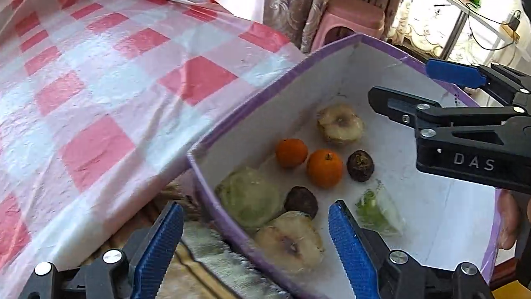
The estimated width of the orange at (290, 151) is 3.7 cm.
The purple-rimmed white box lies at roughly 27.0 cm from the camera.
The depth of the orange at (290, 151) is 28.8 cm.
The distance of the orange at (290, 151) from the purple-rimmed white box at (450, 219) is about 25.1 cm.
